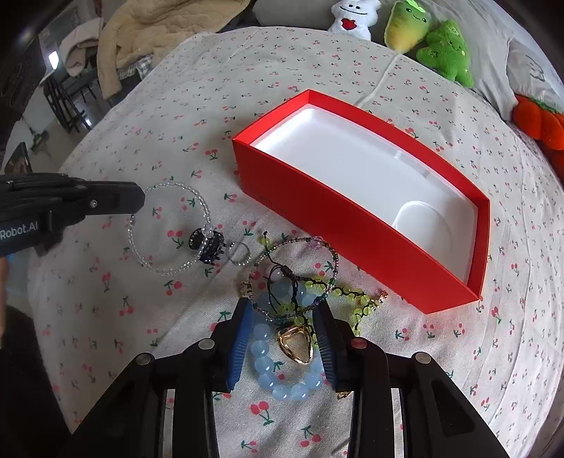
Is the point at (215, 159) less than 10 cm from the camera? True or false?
False.
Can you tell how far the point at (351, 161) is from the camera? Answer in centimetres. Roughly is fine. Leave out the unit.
14
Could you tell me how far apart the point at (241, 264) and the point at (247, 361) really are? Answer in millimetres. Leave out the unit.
65
